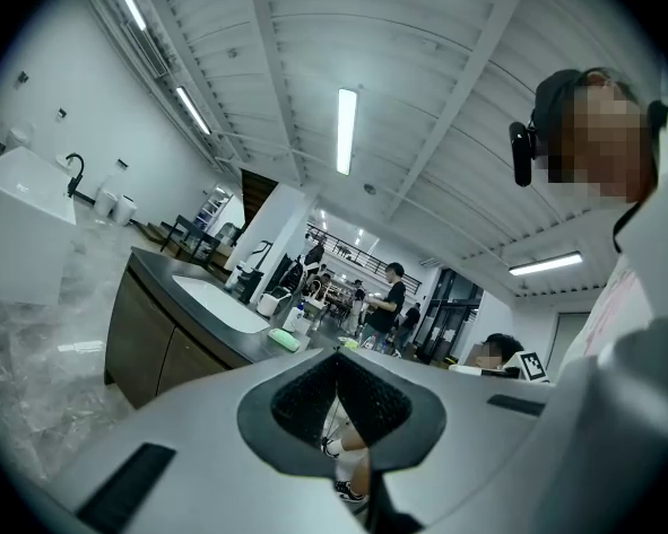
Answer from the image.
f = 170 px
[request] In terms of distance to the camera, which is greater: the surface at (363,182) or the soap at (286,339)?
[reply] The surface at (363,182) is more distant.
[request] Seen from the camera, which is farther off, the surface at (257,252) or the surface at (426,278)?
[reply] Looks like the surface at (426,278).
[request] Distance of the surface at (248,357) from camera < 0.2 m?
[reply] No
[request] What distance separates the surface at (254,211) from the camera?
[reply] 4.53 m from the camera.
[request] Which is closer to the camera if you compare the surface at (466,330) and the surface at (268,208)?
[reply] Looks like the surface at (268,208).
